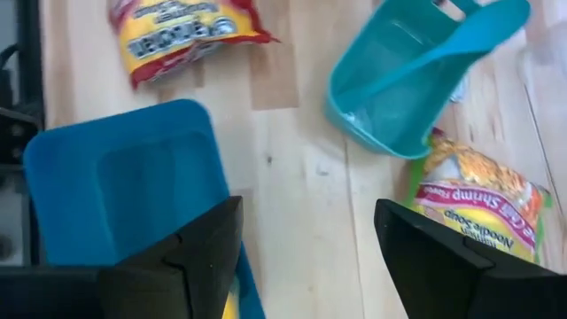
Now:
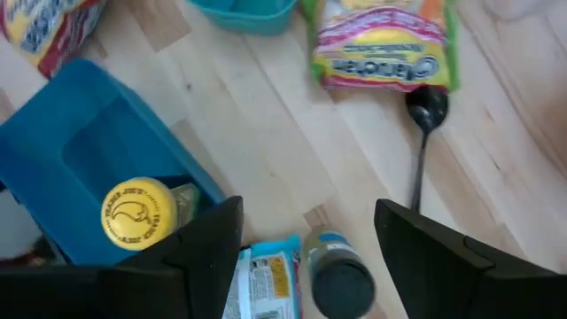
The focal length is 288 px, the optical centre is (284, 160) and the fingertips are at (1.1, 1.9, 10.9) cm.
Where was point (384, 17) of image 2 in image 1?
[492, 201]
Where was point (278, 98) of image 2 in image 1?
[350, 214]
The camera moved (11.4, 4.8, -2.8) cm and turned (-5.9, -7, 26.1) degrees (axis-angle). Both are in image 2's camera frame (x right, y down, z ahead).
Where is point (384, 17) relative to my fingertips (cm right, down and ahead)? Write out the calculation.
Match in image 1: (492, 201)
Lens distortion: small
Corrected for the turn = (492, 201) rotated by (5.9, 7, -26.1) degrees = (541, 60)
Shift in x = 541 − 384 = 157 px
Pixels from centre = 541 − 284 = 257 px
Depth = (focal length × move right − pixels from centre × move ahead) / shift = (288 × 11.4 − 257 × (-2.8)) / 157 = (3283.2 − (-719.6)) / 157 = 4002.8 / 157 = 25.5 cm
Right of the camera = (x − centre x) × depth / focal length = (384 − 284) × 25.5 / 288 = 8.9 cm
Down from the camera = (y − centre y) × depth / focal length = (17 − 160) × 25.5 / 288 = -12.7 cm
From the fingertips = (right, down, depth) − fingertips = (8.9, -12.7, 25.5) − (1.1, 1.9, 10.9) = (7.8, -14.6, 14.6) cm
Between the fingers? no
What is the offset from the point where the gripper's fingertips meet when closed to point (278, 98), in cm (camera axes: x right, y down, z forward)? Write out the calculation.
Match in image 1: (350, 214)
Lens distortion: small
Corrected for the turn = (350, 214) rotated by (5.9, 7, -26.1) degrees = (398, 143)
Shift in x = 398 − 278 = 120 px
Pixels from centre = 398 − 284 = 114 px
Depth = (focal length × move right − pixels from centre × move ahead) / shift = (288 × 11.4 − 114 × (-2.8)) / 120 = (3283.2 − (-319.2)) / 120 = 3602.4 / 120 = 30.0 cm
Right of the camera = (x − centre x) × depth / focal length = (278 − 284) × 30.0 / 288 = -0.6 cm
Down from the camera = (y − centre y) × depth / focal length = (98 − 160) × 30.0 / 288 = -6.5 cm
From the fingertips = (right, down, depth) − fingertips = (-0.6, -6.5, 30.0) − (1.1, 1.9, 10.9) = (-1.7, -8.4, 19.1) cm
Between the fingers? no
